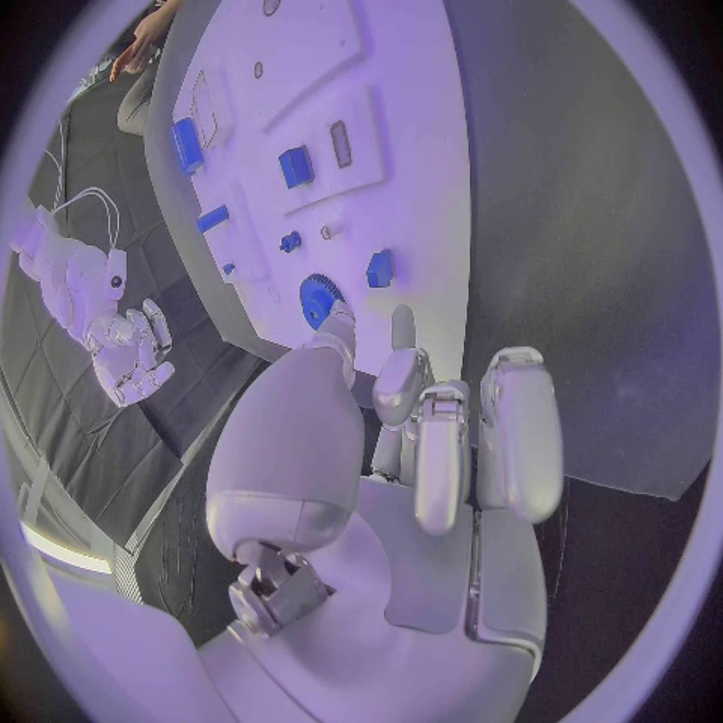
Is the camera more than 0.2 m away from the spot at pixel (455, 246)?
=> no
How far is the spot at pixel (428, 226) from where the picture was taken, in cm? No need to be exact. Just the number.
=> 12
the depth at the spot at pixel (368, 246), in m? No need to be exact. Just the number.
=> 0.15
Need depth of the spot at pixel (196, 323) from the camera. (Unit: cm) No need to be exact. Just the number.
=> 92
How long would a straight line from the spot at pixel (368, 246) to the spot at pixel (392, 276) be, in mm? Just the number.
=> 27
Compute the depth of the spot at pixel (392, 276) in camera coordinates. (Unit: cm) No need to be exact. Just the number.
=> 15
